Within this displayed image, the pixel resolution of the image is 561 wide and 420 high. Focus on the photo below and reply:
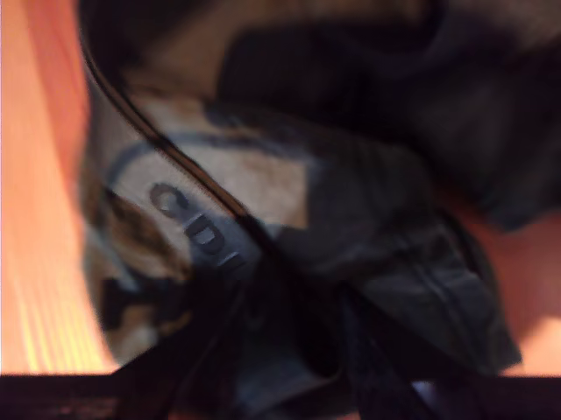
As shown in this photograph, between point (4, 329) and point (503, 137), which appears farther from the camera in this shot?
point (4, 329)

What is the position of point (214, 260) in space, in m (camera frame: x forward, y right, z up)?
(0.139, -0.025, -0.018)

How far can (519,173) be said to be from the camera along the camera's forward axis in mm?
136

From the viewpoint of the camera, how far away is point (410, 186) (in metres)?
0.130

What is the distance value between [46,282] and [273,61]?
143 mm

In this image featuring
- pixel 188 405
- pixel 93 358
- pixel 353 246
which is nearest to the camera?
pixel 188 405

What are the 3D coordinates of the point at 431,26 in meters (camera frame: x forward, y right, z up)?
(0.140, 0.051, 0.064)

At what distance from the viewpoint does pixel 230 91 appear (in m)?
0.148

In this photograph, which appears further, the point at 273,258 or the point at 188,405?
the point at 273,258

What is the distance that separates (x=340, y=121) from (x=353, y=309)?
0.070 meters

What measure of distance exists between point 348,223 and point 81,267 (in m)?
0.126

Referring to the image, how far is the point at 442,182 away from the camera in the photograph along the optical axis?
143 millimetres

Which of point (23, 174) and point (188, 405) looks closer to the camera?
point (188, 405)

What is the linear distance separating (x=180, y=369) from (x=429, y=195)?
9.4 centimetres

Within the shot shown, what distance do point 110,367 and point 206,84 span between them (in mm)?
131

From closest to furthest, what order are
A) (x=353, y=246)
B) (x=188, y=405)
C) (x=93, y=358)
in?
(x=188, y=405) → (x=353, y=246) → (x=93, y=358)

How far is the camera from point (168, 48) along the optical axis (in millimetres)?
148

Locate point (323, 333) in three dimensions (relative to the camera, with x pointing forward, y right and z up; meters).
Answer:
(0.130, 0.012, -0.041)

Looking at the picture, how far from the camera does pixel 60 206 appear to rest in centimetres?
18.3

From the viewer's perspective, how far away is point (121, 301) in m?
0.154

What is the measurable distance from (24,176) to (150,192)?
0.287ft

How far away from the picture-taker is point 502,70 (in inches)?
5.40

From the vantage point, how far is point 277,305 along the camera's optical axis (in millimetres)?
131
